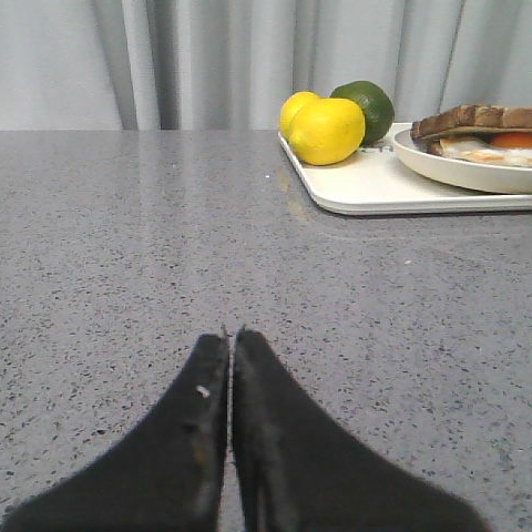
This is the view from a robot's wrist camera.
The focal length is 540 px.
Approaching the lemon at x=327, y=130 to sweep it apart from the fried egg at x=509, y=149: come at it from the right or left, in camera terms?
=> right
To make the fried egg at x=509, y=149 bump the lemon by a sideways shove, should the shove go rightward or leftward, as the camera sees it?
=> leftward
